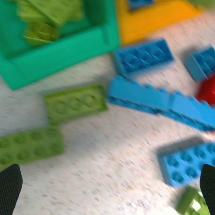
Comparing the surface at (50, 36) and the surface at (13, 84), the smaller distance from the camera belongs to the surface at (13, 84).
The green bin at (65, 50) lies at roughly 0.181 meters from the camera.
Comparing how far the surface at (23, 41) and the surface at (15, 61) are from the camera, the nearer is the surface at (15, 61).
For the surface at (4, 185) versus the long blue brick at (166, 104), closer to the camera is the surface at (4, 185).
The distance from the camera to the surface at (31, 179) is 0.190 meters.
A straight line from the green bin at (65, 50) to the long blue brick at (166, 104) would be 0.114 meters long.
From where the picture was taken, the surface at (74, 51) is about 0.184 meters away.
